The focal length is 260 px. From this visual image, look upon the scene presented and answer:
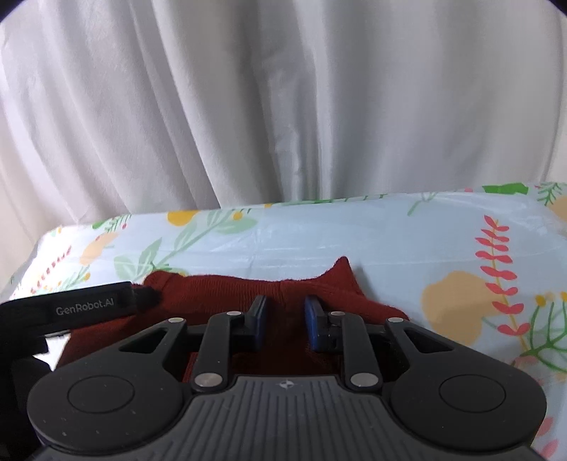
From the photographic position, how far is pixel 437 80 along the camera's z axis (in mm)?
202

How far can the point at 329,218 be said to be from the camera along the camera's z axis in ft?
0.75

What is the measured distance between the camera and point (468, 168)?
259 mm

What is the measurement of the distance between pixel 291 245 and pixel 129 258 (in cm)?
19.0

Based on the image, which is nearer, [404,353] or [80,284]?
[404,353]

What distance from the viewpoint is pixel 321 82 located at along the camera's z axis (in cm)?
23.7

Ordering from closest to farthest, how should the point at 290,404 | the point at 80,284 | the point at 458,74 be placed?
the point at 290,404 < the point at 458,74 < the point at 80,284

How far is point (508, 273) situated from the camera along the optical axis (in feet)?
0.45

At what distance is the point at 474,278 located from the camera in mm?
144

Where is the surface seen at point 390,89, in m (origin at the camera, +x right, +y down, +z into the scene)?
(0.106, -0.155, 0.223)

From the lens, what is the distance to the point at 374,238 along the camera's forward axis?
0.20m

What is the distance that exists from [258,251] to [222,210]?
0.09 metres

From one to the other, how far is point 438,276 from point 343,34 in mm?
229

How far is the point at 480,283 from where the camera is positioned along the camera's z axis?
140mm

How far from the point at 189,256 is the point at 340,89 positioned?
0.23 metres

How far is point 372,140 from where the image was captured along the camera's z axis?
26.9 centimetres

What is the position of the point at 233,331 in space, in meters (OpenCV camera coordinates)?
(-0.020, 0.033, 0.090)

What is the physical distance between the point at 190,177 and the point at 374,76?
0.832 feet

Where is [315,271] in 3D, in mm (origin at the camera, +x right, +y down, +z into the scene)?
(20, 21, 188)

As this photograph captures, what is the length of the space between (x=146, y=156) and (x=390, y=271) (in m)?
0.32

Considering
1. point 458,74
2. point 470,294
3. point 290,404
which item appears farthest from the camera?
point 458,74

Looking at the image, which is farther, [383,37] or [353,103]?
[353,103]
